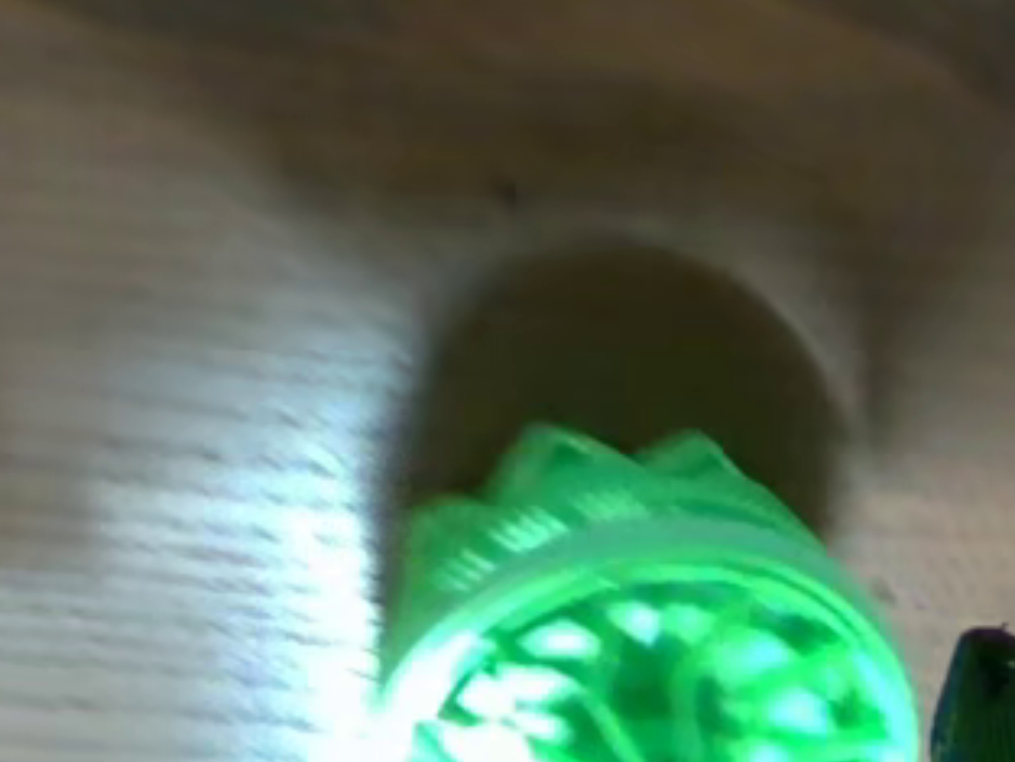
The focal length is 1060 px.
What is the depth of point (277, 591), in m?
0.12
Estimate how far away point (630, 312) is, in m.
0.11
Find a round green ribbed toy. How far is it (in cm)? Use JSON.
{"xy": [653, 705], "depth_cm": 8.9}
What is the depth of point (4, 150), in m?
0.10
